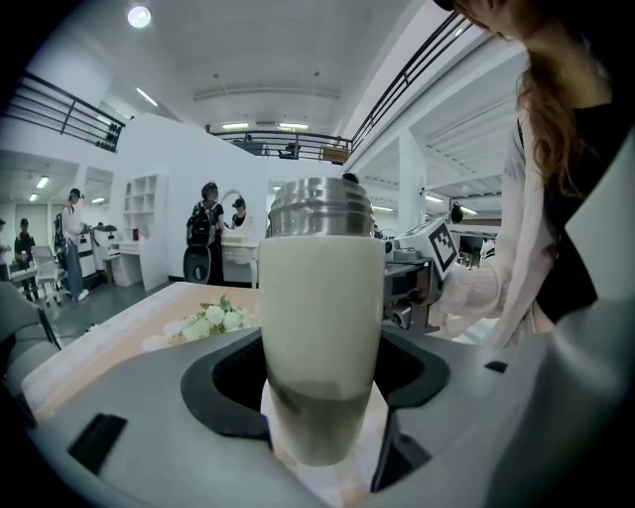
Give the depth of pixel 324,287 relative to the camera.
8.0 cm

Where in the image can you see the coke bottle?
not in frame

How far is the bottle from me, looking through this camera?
8.0 cm

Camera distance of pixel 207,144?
186.3 cm

